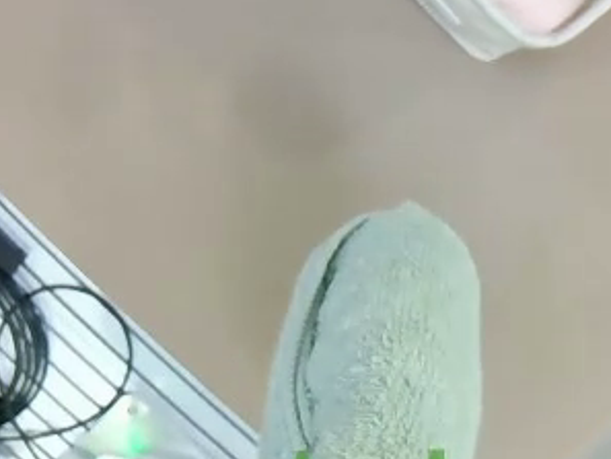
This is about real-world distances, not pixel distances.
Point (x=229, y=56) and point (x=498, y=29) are 8 inches apart.
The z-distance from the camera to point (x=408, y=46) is 21 inches.
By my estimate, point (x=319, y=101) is 22 inches from the camera.
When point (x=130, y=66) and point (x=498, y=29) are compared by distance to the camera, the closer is point (x=498, y=29).
